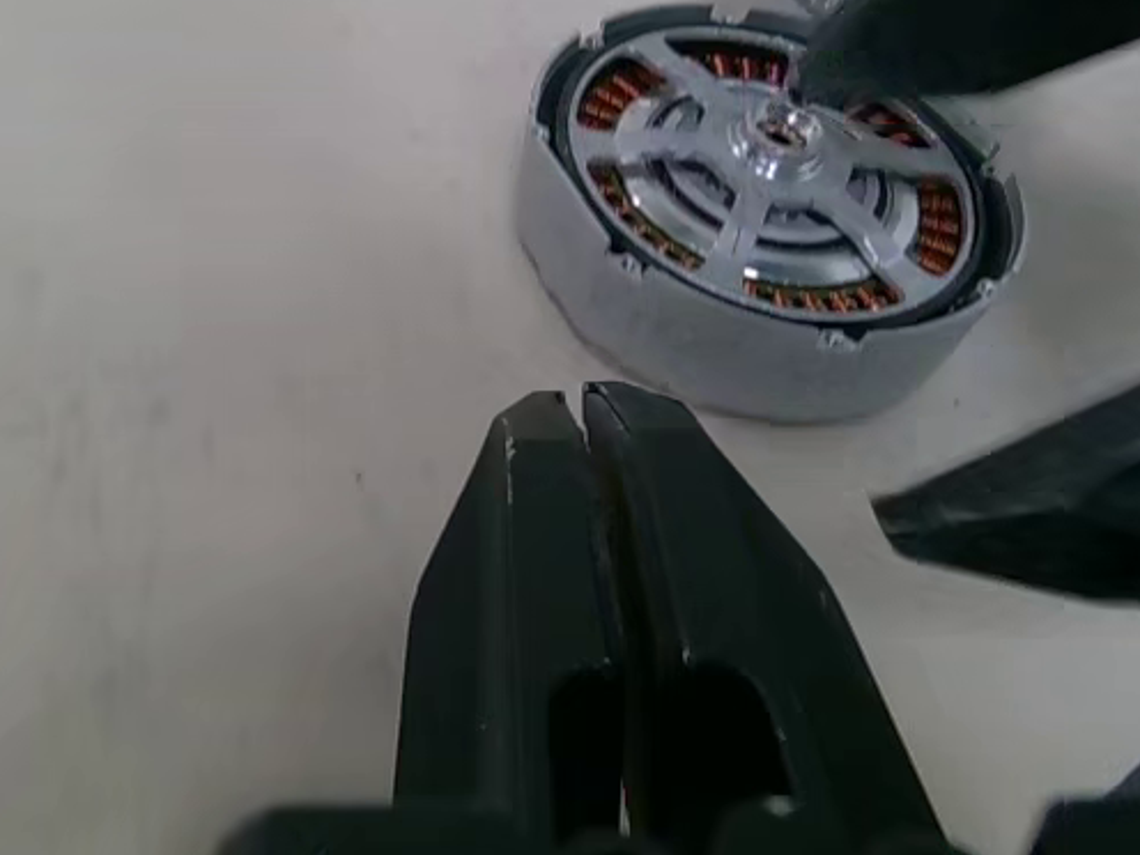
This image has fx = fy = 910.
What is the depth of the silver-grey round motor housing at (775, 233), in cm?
15.7
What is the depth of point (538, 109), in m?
0.166
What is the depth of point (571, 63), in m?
0.173
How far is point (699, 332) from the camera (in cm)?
14.7
